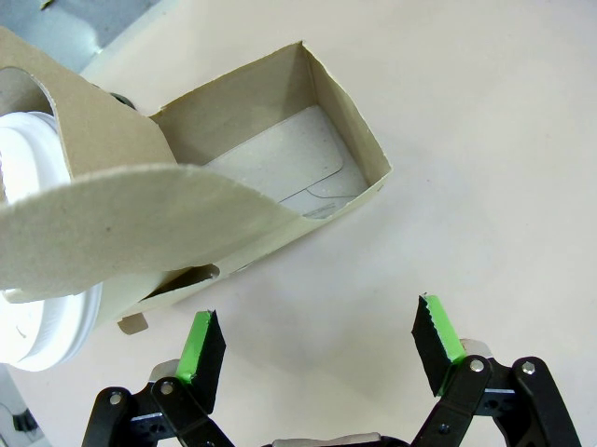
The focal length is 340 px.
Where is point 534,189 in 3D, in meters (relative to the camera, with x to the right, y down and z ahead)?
(0.183, -0.030, 0.217)

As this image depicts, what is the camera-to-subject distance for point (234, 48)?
10.17 inches

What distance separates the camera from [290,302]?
240 millimetres

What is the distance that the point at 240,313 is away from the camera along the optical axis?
24.5 cm

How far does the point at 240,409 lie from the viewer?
24.1cm

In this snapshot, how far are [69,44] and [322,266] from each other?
2.136m

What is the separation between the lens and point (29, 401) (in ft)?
0.913

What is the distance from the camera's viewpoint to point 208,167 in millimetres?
254

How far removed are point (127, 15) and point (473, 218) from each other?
192.6 centimetres

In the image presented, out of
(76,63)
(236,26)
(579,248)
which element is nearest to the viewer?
(579,248)

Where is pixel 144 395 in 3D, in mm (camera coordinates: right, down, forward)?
(-49, 53, 90)

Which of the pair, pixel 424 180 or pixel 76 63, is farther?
pixel 76 63

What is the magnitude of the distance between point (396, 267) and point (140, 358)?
224 mm

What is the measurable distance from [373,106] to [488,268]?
14.8 cm

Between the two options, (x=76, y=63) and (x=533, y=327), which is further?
(x=76, y=63)

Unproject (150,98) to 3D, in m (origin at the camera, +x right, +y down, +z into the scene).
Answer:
(-0.132, -0.117, 0.268)

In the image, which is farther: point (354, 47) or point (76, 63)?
point (76, 63)

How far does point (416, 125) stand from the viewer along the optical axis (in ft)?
0.766

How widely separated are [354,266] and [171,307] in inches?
5.82

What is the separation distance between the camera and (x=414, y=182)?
0.232 meters

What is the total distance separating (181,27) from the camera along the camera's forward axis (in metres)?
0.268

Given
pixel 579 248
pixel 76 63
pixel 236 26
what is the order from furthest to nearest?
pixel 76 63 → pixel 236 26 → pixel 579 248

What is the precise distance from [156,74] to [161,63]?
0.012 metres
